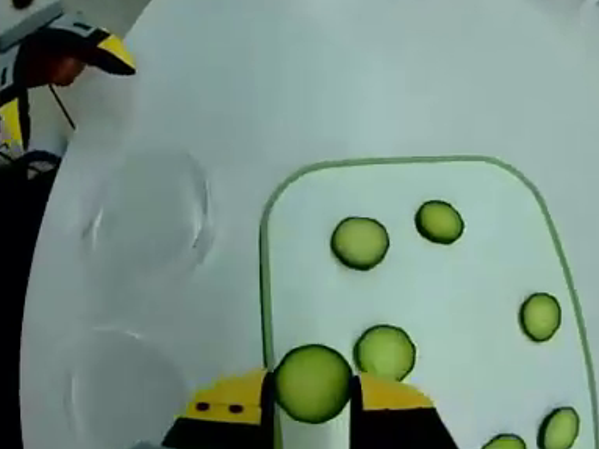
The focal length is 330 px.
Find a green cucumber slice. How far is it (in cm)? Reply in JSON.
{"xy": [358, 241], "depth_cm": 19.1}
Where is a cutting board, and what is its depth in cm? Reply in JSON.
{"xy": [457, 296], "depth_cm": 17.9}
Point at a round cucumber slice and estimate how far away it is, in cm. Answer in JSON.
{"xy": [383, 351], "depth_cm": 16.1}
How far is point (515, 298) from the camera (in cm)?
17.7
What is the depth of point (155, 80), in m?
0.291
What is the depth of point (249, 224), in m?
0.211
